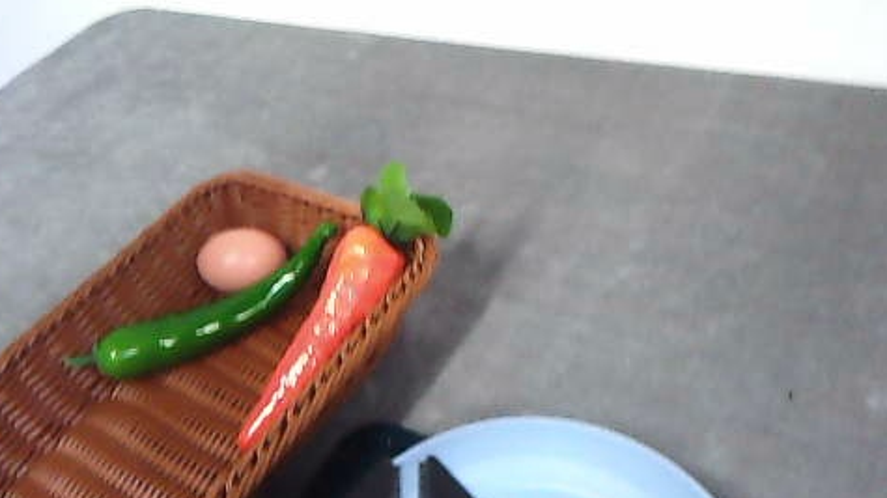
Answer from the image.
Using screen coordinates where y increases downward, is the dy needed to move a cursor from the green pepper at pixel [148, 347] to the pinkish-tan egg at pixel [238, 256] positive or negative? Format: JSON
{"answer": "negative"}

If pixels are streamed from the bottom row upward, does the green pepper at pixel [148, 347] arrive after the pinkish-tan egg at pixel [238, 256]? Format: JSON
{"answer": "no"}

